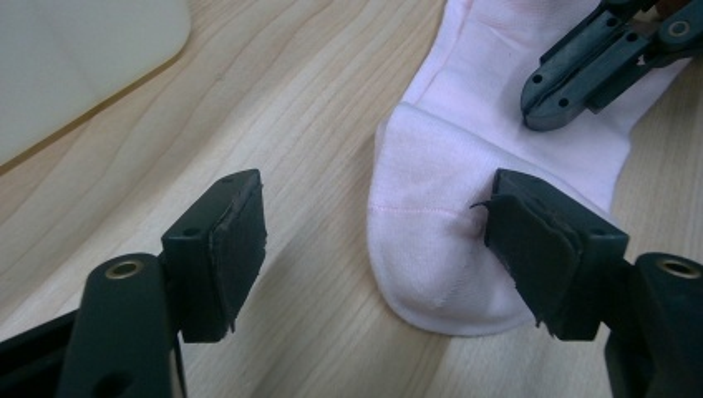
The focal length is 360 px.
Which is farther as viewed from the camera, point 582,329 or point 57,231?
point 57,231

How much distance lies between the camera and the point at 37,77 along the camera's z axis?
0.349ft

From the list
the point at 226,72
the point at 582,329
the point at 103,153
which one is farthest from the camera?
the point at 226,72

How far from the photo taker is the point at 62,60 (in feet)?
0.360

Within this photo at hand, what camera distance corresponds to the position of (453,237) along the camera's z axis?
0.307 ft

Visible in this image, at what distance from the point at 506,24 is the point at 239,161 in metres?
0.141

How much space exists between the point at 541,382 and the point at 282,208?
0.309 ft

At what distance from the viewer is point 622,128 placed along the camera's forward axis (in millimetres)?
151

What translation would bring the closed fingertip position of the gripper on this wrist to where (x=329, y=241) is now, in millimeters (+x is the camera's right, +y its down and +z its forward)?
(-17, 12, 6)

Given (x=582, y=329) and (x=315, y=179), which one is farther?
(x=315, y=179)

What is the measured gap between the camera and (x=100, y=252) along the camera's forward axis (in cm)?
10.9

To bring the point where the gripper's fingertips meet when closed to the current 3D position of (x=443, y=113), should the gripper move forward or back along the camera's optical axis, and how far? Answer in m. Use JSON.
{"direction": "forward", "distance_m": 0.030}

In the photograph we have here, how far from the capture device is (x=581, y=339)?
0.227 feet

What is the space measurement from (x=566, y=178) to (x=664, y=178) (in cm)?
4.9

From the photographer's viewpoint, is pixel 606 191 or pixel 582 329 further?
pixel 606 191

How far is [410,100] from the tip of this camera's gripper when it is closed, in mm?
56

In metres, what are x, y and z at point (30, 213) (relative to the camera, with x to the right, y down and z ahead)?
(-0.101, 0.004, 0.112)

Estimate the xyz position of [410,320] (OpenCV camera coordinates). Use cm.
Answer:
(1.7, 3.6, 10.6)

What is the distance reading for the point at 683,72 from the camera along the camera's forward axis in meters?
0.178

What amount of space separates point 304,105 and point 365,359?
9.6 centimetres

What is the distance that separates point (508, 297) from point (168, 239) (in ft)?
0.270

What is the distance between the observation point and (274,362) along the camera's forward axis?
0.324ft

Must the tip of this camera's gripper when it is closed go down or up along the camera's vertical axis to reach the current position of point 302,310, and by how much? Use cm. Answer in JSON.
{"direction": "down", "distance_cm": 3.1}

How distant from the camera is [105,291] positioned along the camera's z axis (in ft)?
0.203

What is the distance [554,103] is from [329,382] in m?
0.118

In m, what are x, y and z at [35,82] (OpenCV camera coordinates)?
(-0.095, -0.035, 0.107)

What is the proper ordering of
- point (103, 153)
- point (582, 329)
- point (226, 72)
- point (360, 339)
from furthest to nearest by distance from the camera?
point (226, 72) → point (103, 153) → point (360, 339) → point (582, 329)
